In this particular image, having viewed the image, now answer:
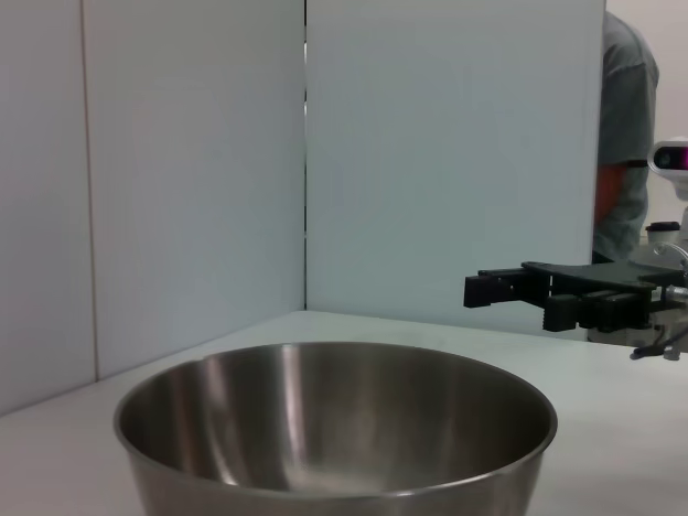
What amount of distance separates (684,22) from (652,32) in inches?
3.65

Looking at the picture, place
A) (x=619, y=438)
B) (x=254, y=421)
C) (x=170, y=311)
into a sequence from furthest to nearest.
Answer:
(x=170, y=311)
(x=619, y=438)
(x=254, y=421)

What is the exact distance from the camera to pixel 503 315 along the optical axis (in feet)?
2.934

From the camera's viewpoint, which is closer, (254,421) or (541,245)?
(254,421)

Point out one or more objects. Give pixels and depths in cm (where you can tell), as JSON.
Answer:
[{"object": "grey shirt", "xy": [630, 139]}, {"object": "bowl", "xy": [332, 437], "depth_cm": 43.4}]

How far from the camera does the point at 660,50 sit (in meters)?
2.113

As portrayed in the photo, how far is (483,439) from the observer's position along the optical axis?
1.270 feet

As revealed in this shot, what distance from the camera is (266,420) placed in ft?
1.404

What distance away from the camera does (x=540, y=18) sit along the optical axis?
2.775 feet

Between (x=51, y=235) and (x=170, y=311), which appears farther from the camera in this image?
(x=170, y=311)

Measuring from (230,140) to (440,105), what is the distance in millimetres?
285

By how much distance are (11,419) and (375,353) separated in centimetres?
32.6

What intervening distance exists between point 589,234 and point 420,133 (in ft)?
0.841

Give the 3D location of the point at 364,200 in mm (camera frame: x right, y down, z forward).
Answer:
(29, -83, 966)

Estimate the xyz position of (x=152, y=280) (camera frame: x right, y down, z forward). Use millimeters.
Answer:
(-206, 24, 723)

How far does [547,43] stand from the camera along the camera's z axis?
2.773ft

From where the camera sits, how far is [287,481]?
1.378ft

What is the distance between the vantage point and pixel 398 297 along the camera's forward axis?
954mm
